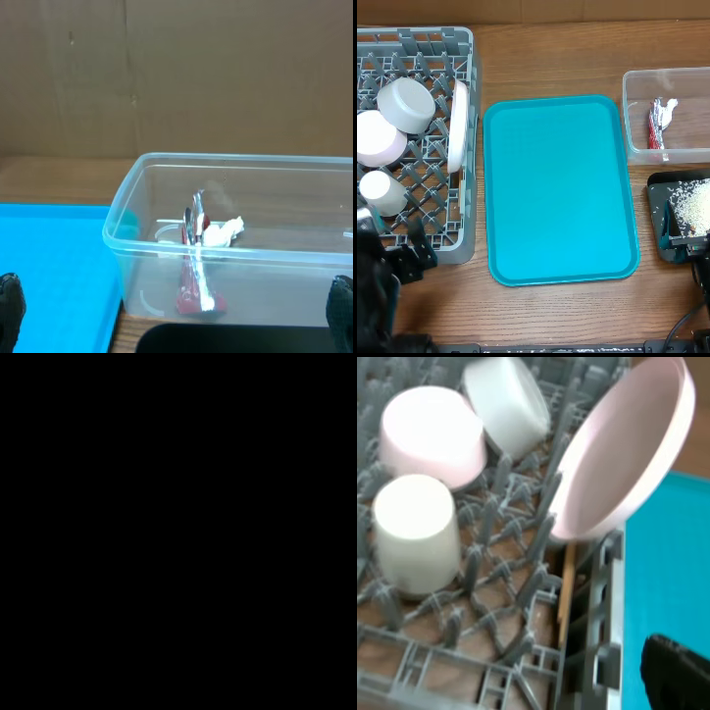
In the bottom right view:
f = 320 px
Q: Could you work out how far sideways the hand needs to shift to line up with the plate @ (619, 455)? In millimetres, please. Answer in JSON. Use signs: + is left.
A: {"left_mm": -128}
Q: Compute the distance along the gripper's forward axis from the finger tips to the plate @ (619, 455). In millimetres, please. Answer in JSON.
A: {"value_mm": 252}
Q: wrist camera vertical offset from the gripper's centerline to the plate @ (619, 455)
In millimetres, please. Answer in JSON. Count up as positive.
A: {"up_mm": 3}
